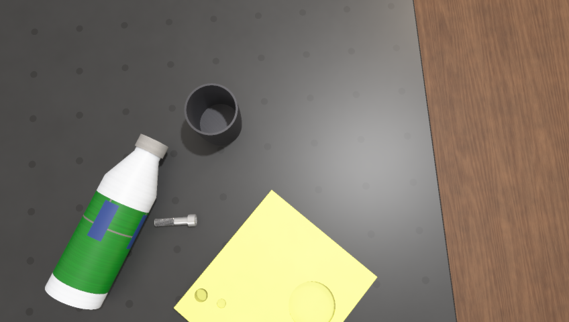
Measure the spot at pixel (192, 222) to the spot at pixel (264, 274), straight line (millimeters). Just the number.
91
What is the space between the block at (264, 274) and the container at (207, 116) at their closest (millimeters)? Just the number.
67
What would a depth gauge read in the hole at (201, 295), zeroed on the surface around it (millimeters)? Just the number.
12
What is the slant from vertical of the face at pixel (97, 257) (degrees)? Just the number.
63
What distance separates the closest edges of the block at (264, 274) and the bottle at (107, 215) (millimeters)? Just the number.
64
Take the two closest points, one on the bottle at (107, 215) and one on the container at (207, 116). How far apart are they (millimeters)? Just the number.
32
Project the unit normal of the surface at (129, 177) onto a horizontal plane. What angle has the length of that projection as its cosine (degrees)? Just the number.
66
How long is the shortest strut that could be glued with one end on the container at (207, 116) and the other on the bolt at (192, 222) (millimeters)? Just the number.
76
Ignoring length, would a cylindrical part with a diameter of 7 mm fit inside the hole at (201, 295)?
Yep.
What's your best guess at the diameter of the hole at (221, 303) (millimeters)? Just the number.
9
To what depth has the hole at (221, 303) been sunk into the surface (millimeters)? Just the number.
3
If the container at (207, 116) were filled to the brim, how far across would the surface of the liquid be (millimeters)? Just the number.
46
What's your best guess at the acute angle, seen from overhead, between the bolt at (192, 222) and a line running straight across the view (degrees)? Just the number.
4
